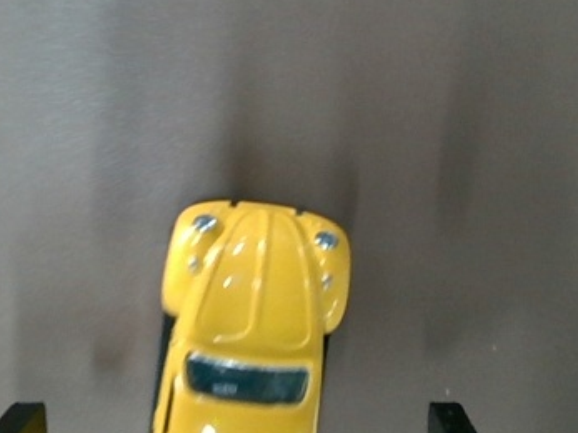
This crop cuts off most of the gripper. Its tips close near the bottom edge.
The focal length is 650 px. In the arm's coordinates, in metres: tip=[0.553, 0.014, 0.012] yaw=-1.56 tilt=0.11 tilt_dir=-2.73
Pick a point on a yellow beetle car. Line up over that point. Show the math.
Yellow beetle car: at (254, 297)
Where the gripper would land: (239, 414)
Offset right in the image ≈ 0.004 m
Offset up in the image ≈ 0.033 m
Image right, in the arm's axes = (cos(yaw), sin(yaw)) = (cos(-1.56), sin(-1.56)) = (0.011, -1.000)
Image up, in the arm's axes = (-sin(yaw), cos(yaw)) = (1.000, 0.011)
Move = offset right × image right + offset up × image up = 0.004 × (0.011, -1.000) + 0.033 × (1.000, 0.011) = (0.033, -0.004) m
Target = tip + move = (0.553, 0.014) + (0.033, -0.004) = (0.586, 0.010) m
Length of the move = √(0.033² + (-0.004)²) = 0.033 m
Already lined up (within 0.02 m)? 0.033 ≥ 0.02, so no
